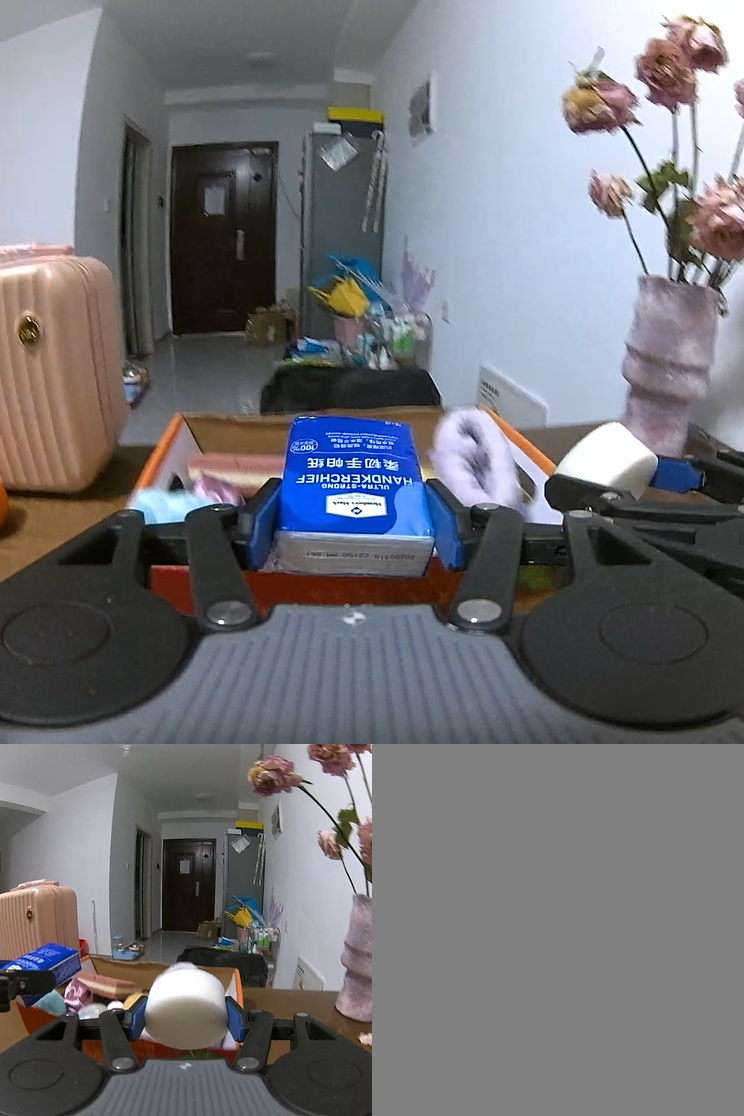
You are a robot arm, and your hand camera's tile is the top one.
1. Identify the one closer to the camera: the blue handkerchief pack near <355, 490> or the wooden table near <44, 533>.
the blue handkerchief pack
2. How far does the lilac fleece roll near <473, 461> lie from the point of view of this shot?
0.29m
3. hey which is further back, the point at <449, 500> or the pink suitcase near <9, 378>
the pink suitcase near <9, 378>
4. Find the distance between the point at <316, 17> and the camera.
2.25m
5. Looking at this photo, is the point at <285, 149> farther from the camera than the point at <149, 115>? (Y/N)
Y
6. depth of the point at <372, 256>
2.91m
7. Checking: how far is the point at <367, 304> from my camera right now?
2.50m
